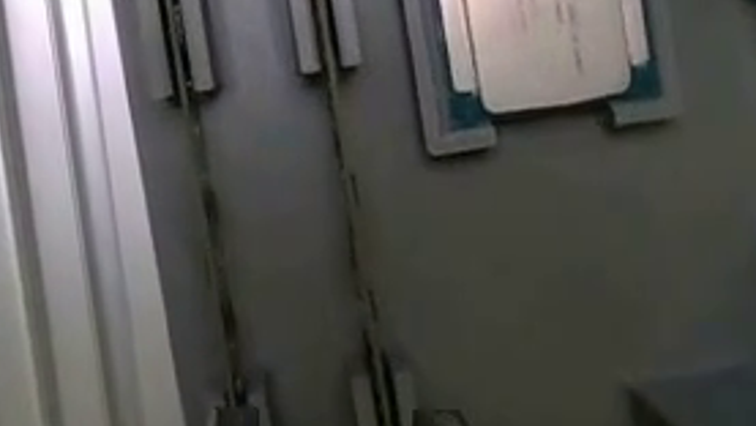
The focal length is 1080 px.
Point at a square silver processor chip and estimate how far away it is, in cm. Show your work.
Location: (544, 9)
Edge pixels: (471, 33), (622, 8)
Size in pixels = √((622 − 471)² + (33 − 8)²) = 153 px
Real size ≈ 3.8 cm
Depth = focal length × real size / size in pixels = 1080 × 3.8 / 153 = 26.8 cm
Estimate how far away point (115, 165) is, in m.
0.288
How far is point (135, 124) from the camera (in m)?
0.283
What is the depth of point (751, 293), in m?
0.280
